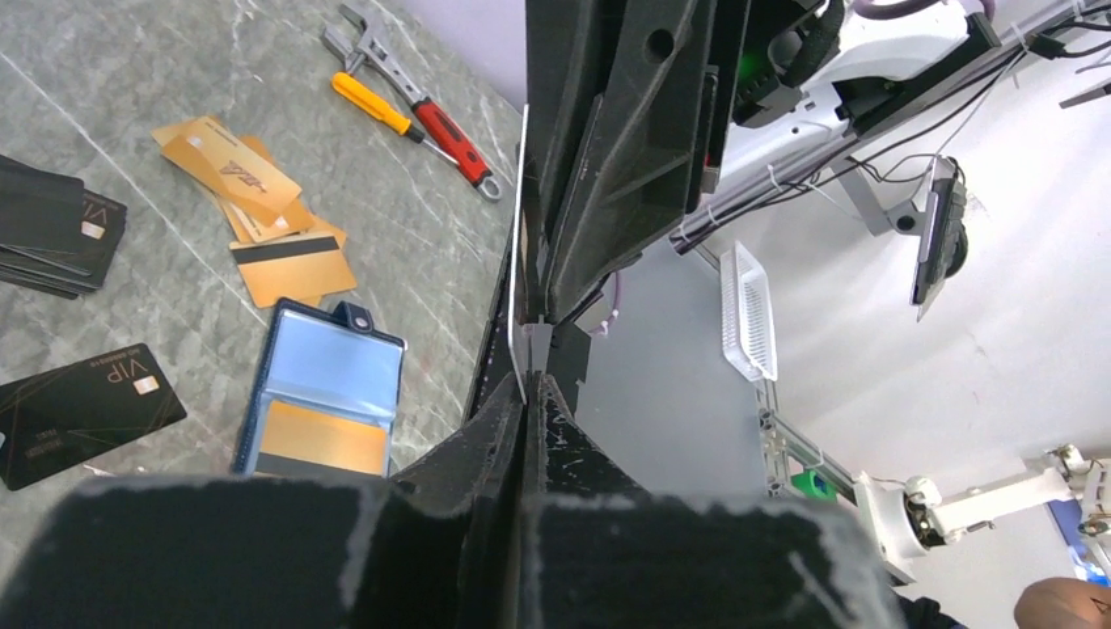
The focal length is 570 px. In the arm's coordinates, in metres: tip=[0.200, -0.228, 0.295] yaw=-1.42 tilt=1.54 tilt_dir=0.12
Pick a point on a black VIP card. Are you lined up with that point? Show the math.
Black VIP card: pixel (98, 402)
Where the gripper would land, going straight down: (220, 567)
Gap right in the picture ≈ -0.090 m
Gap up in the picture ≈ 0.071 m
Picture right, in the arm's axes = (cos(yaw), sin(yaw)) = (cos(-1.42), sin(-1.42)) = (0.150, -0.989)
Picture up, in the arm's axes = (-sin(yaw), cos(yaw)) = (0.989, 0.150)
Move = gap right × picture right + gap up × picture up = -0.090 × (0.150, -0.989) + 0.071 × (0.989, 0.150) = (0.057, 0.100) m
Target = tip + move = (0.200, -0.228) + (0.057, 0.100) = (0.257, -0.128) m
Length of the move = √(0.057² + 0.100²) = 0.115 m
Lined up (within 0.02 m)? 0.115 ≥ 0.02, so no
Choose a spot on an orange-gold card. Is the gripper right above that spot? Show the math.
Orange-gold card: pixel (210, 153)
Where the gripper would land, going straight down: (220, 567)
Gap right in the picture ≈ -0.104 m
Gap up in the picture ≈ 0.269 m
Picture right, in the arm's axes = (cos(yaw), sin(yaw)) = (cos(-1.42), sin(-1.42)) = (0.150, -0.989)
Picture up, in the arm's axes = (-sin(yaw), cos(yaw)) = (0.989, 0.150)
Move = gap right × picture right + gap up × picture up = -0.104 × (0.150, -0.989) + 0.269 × (0.989, 0.150) = (0.250, 0.143) m
Target = tip + move = (0.200, -0.228) + (0.250, 0.143) = (0.450, -0.085) m
Length of the move = √(0.250² + 0.143²) = 0.288 m
Lined up (within 0.02 m)? 0.288 ≥ 0.02, so no
